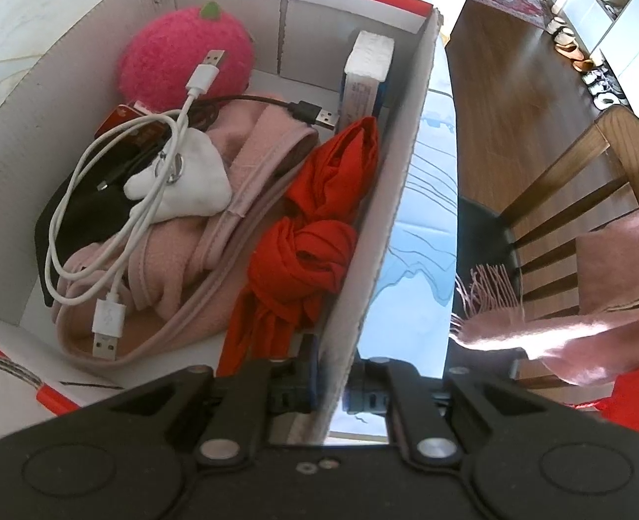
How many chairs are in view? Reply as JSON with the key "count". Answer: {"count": 1}
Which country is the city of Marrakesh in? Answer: Morocco
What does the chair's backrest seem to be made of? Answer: Brown wood
Of the pink plush strawberry at (x=179, y=52) and the pink scarf at (x=634, y=276), which sits deeper in the scene? Answer in a sentence. Answer: Measured from the camera, the farther of the pink plush strawberry at (x=179, y=52) and the pink scarf at (x=634, y=276) is the pink scarf.
Estimate how far the pink plush strawberry at (x=179, y=52) lies from the knotted red cloth at (x=308, y=245) in the physical scene. Answer in a sentence. Answer: The estimated distance from the pink plush strawberry at (x=179, y=52) to the knotted red cloth at (x=308, y=245) is 142 mm.
How far apart, point to point, are the pink scarf at (x=634, y=276) and pixel (x=45, y=325)? Answer in a sentence. Answer: In the real scene, the pink scarf at (x=634, y=276) and pixel (x=45, y=325) are separated by 596 mm, point to point.
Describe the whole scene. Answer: An open white box on a table holds a fuzzy pink ball, a looped white cable, soft pink and white fabric items and a knotted red cloth. To the right is a chair with a fringed pink cloth on it, with shoes lined up on the floor behind. Black gripper parts are visible along the bottom.
